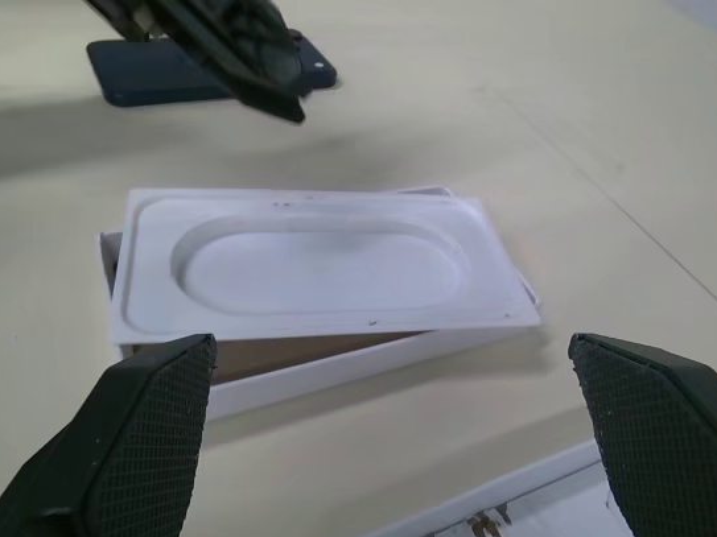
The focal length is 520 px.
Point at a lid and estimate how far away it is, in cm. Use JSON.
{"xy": [230, 264], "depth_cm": 23.5}
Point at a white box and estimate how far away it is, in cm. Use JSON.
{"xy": [237, 396], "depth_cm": 19.3}
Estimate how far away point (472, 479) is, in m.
0.193
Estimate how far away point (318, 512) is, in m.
0.178
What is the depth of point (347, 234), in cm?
26.3
